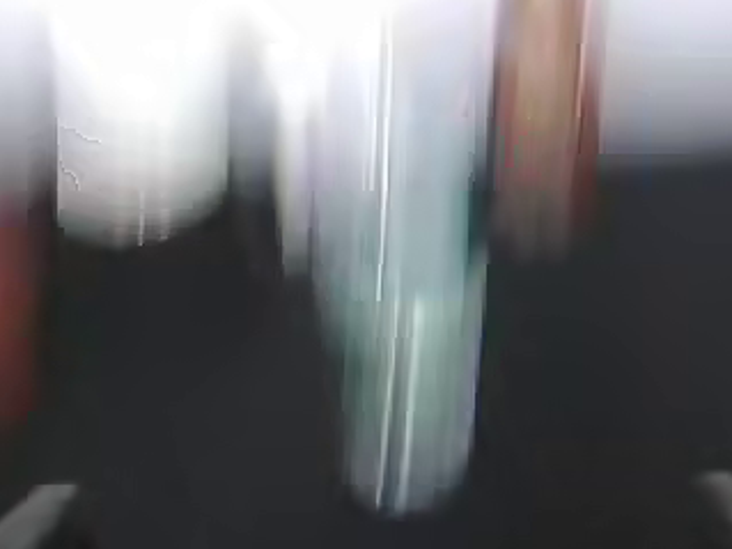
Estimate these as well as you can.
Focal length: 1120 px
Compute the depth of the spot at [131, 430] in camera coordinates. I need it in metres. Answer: 0.463m.
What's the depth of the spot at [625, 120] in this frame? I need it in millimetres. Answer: 658mm.
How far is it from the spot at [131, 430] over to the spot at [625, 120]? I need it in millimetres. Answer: 350mm.
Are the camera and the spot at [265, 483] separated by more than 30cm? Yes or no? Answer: Yes.
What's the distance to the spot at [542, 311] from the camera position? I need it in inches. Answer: 19.7in.
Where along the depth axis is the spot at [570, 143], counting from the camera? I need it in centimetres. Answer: 60.1cm.
